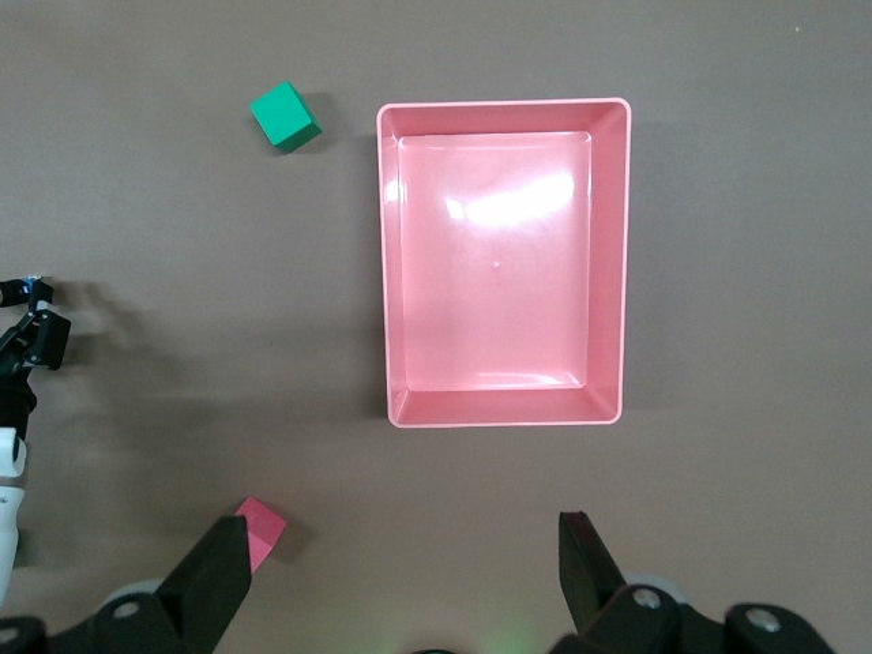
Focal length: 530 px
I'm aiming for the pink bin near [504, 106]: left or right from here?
Right.
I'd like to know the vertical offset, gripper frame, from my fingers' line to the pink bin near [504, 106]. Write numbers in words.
Up nine inches.
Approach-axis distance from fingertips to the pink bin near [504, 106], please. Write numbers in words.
Fourteen inches.
